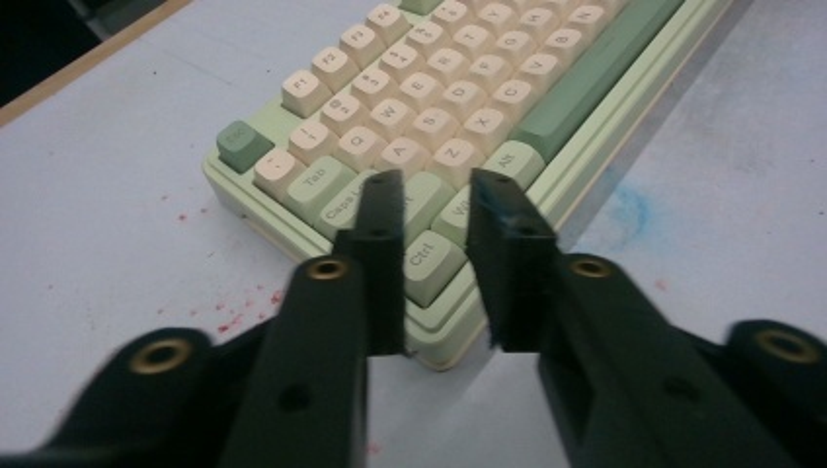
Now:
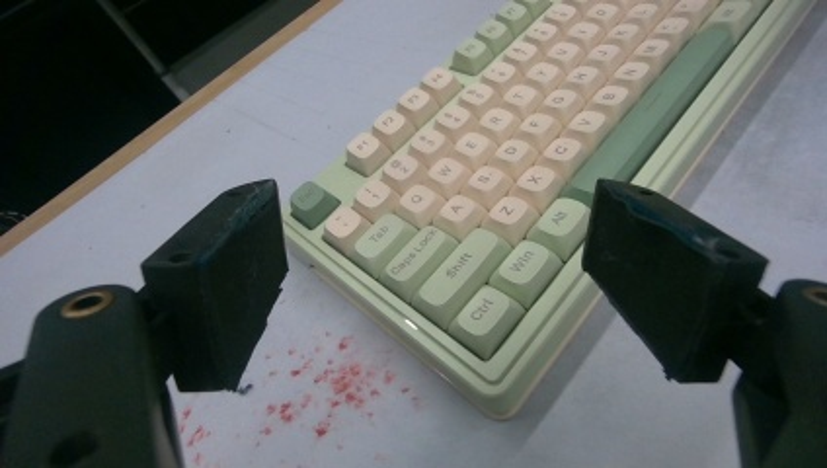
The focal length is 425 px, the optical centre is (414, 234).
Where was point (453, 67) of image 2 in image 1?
[402, 6]
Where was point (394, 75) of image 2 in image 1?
[341, 17]
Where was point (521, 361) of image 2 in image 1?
[462, 308]
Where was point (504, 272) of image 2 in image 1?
[446, 215]
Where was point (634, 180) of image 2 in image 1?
[581, 128]
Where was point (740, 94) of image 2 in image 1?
[689, 45]
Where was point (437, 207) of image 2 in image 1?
[379, 149]
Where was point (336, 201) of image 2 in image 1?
[269, 144]
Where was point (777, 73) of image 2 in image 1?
[724, 27]
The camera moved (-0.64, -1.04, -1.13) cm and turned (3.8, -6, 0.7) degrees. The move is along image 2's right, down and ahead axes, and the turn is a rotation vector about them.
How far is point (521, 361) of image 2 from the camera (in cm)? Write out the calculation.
In image 1: (462, 308)
Lens distortion: small
With the camera's turn undone = (462, 308) rotated by (-3.8, 6, -0.7) degrees = (510, 338)
Disparity in y = 338 - 361 = -23 px
Pixels from centre = 338 - 234 = 104 px
Depth = (focal length * move down - pixels from centre * move ahead) / disparity = (425 * (-1.04) - 104 * (-1.13)) / (-23) = (-442 - (-117.52)) / (-23) = -324.48 / (-23) = 14.1 cm
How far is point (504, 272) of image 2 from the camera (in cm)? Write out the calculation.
In image 1: (446, 215)
Lens distortion: small
With the camera's turn undone = (446, 215) rotated by (-3.8, 6, -0.7) degrees = (491, 242)
Disparity in y = 242 - 272 = -30 px
Pixels from centre = 242 - 234 = 8 px
Depth = (focal length * move down - pixels from centre * move ahead) / disparity = (425 * (-1.04) - 8 * (-1.13)) / (-30) = (-442 - (-9.04)) / (-30) = -432.96 / (-30) = 14.4 cm
